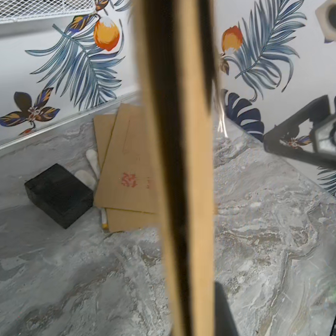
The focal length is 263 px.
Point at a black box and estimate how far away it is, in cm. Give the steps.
Location: (60, 195)
Edges: (37, 175), (82, 214)
Size in the image = √((82 − 37)² + (214 − 175)²) = 60 px
Physical size ≈ 10.9 cm
Distance = focal length × physical size / size in the image = 263 × 10.9 / 60 = 47.8 cm
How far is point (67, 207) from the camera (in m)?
0.474
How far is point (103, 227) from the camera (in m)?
0.507
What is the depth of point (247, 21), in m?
0.775
